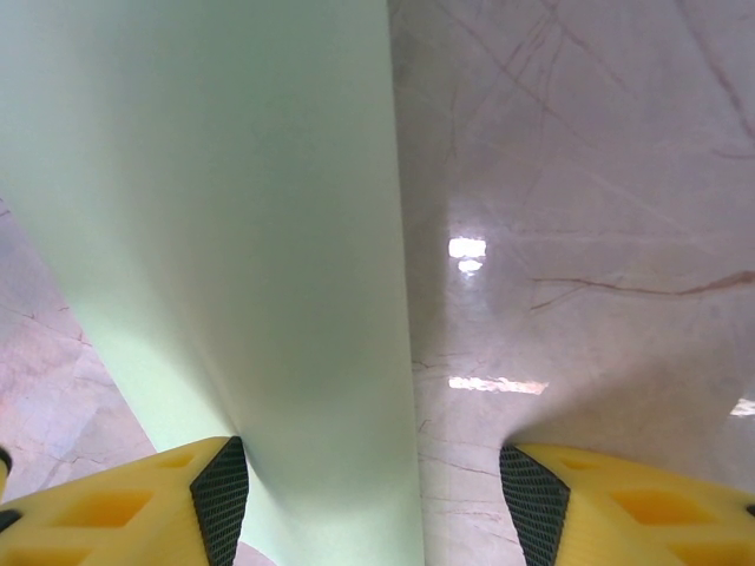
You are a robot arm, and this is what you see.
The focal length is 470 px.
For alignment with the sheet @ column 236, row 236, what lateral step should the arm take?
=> Left 2.4 centimeters
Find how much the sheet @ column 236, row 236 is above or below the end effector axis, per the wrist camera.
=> Up 4.6 centimeters
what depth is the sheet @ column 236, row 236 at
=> 7.7 centimeters
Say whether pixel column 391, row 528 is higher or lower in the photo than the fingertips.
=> Lower
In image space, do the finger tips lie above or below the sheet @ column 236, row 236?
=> Below
